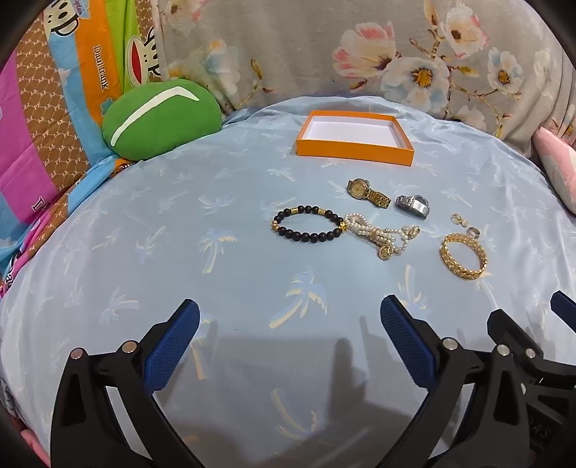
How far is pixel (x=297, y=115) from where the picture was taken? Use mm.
Pixel (x=297, y=115) sits 527 mm from the camera.
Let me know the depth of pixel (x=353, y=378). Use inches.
The depth of pixel (x=353, y=378) is 4.3 in.
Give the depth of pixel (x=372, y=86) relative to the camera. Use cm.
In this image, the depth of pixel (x=372, y=86) is roughly 49.0 cm.
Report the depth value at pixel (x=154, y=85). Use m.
Looking through the camera, pixel (x=154, y=85) is about 0.459 m away.
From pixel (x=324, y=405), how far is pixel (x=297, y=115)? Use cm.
The distance from pixel (x=324, y=405) to pixel (x=297, y=115) is 59.5 cm.
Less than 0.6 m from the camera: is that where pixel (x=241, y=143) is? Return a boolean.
true
